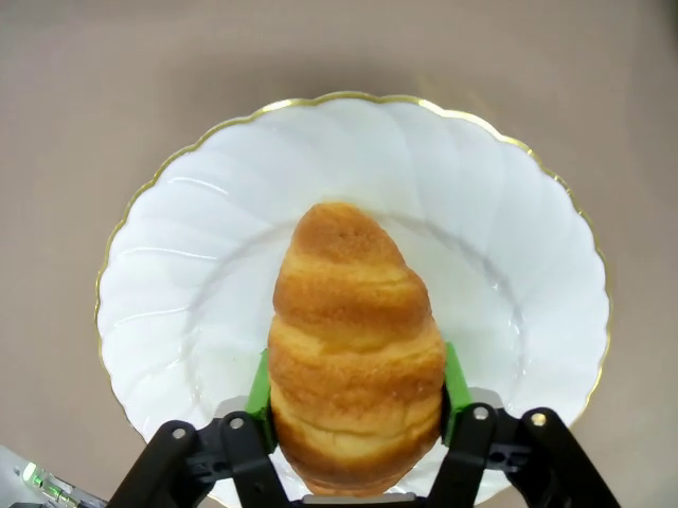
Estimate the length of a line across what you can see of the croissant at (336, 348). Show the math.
Actual size ≈ 5.6 cm
Opposite edges: (268, 346), (446, 353)
Size in pixels = √((446 − 268)² + (353 − 346)²) = 178 px
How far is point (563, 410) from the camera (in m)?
0.152
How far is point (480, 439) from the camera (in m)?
0.087
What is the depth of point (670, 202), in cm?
12.8
